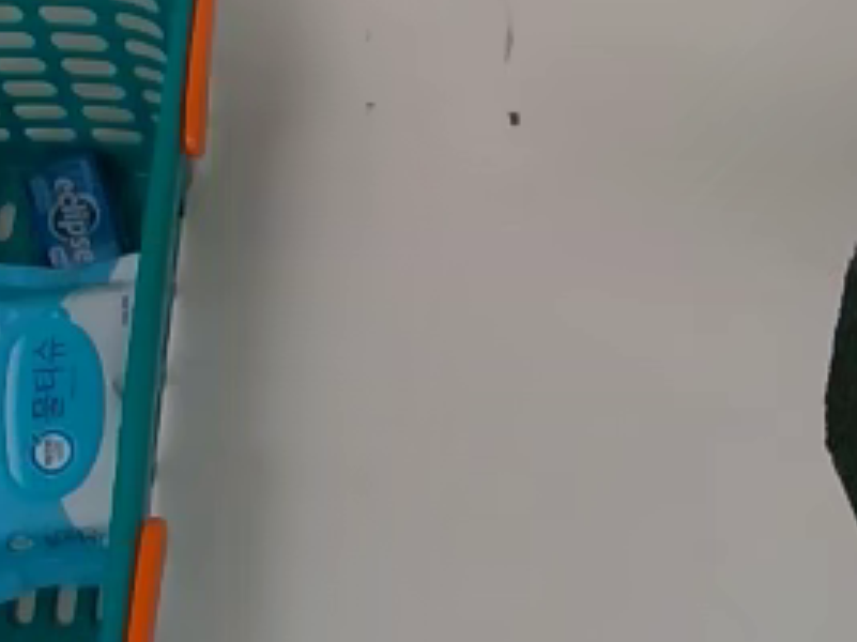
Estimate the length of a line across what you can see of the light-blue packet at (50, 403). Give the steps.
Real size ≈ 13.9 cm
Opposite edges: (45, 584), (54, 270)
Size in pixels = √((54 - 45)² + (584 - 270)²) = 314 px
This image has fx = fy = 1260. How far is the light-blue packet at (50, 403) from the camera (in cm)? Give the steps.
Depth = focal length · real size / size in pixels = 1260 · 13.9 / 314 = 55.8 cm
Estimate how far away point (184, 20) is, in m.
0.449
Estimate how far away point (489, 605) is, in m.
0.421
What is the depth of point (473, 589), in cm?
42.4
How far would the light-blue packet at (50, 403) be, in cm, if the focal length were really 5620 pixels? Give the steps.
Depth = focal length · real size / size in pixels = 5620 · 13.9 / 314 = 248.8 cm
